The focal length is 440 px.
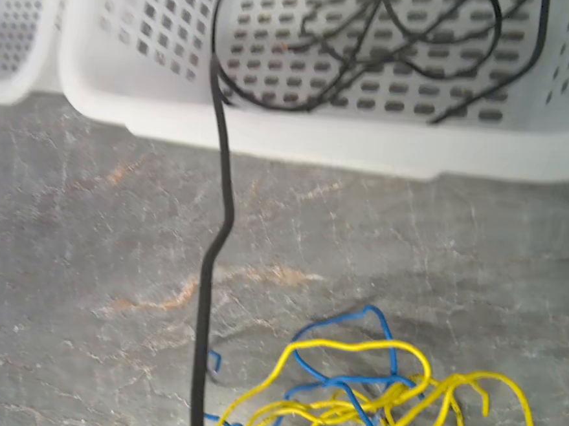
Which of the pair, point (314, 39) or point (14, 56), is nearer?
point (314, 39)

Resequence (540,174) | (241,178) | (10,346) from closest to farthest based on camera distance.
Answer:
(540,174) → (241,178) → (10,346)

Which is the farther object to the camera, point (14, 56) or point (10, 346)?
point (14, 56)

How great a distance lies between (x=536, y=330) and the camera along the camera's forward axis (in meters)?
0.238

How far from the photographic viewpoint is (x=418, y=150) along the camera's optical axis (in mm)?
164

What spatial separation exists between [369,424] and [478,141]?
130mm

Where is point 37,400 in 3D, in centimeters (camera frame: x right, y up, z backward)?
(-21.9, -15.6, -34.1)

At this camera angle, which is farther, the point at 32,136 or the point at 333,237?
the point at 32,136

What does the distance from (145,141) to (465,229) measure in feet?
0.751

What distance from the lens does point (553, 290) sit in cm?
23.8

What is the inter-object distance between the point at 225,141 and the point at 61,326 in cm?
25.6

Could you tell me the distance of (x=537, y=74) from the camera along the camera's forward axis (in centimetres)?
24.8

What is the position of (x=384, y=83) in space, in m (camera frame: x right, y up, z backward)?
(0.053, 0.068, -0.274)

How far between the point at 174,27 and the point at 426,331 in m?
0.232

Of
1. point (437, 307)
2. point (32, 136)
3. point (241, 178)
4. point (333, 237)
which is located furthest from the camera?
point (32, 136)

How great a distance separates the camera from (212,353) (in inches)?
11.45

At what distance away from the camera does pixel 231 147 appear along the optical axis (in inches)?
7.54

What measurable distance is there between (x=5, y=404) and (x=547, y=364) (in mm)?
416

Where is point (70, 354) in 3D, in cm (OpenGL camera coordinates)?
(-18.1, -11.2, -33.5)

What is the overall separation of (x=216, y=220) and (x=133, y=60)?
11.1 cm

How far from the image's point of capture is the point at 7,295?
0.372 metres

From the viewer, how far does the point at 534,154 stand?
15.4 centimetres

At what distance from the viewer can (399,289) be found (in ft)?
0.856
